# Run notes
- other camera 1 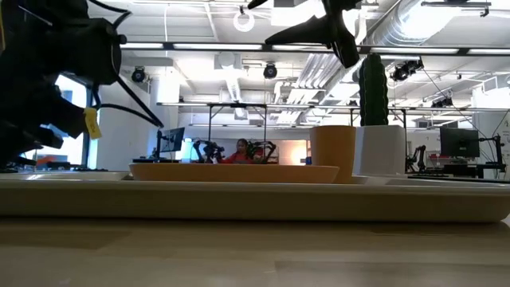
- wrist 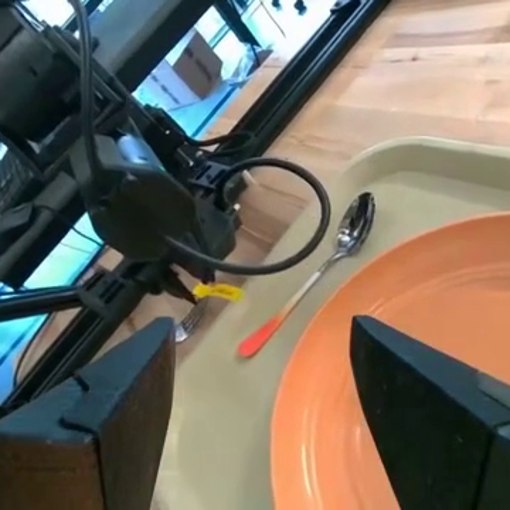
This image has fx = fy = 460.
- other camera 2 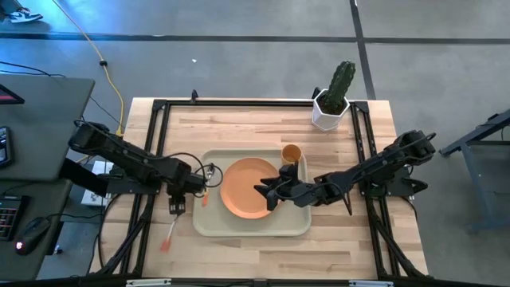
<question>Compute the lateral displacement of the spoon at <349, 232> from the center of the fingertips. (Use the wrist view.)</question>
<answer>9.3 centimetres right.</answer>
